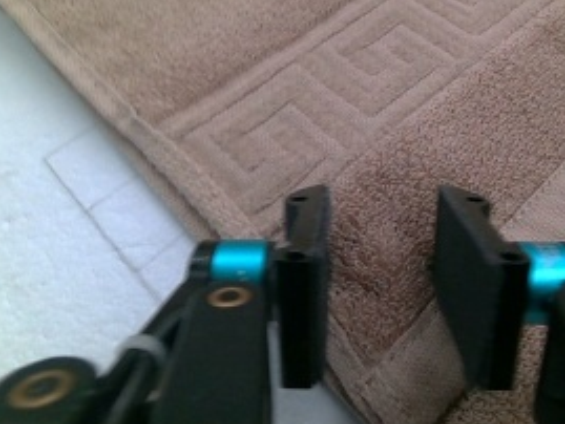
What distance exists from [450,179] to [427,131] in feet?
0.056

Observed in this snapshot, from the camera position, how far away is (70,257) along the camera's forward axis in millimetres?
122

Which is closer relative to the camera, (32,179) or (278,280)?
(278,280)

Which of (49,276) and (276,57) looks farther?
(276,57)

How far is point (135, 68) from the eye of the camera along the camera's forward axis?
0.149 m

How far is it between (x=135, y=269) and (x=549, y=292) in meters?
0.093

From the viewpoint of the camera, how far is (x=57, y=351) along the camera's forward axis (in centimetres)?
11.1

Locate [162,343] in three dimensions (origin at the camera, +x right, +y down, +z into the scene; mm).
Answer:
(-17, 19, 69)

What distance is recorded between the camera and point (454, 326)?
8.2cm

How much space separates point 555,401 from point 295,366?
0.135ft

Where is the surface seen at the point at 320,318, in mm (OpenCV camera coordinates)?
(6, 18, 76)

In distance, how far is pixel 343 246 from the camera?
98 mm

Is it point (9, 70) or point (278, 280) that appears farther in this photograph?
point (9, 70)

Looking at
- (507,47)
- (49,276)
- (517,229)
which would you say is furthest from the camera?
(507,47)

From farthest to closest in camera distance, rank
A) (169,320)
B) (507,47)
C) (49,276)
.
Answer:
(507,47) > (49,276) > (169,320)

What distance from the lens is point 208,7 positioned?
16.1cm

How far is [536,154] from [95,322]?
0.384 ft

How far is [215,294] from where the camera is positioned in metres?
0.071

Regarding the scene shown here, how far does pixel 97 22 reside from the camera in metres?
0.160

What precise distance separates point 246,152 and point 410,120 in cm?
4.6

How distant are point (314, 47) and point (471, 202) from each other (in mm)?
83

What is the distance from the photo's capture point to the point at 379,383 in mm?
84

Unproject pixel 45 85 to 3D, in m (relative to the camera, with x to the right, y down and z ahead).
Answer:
(-0.074, -0.040, 0.152)
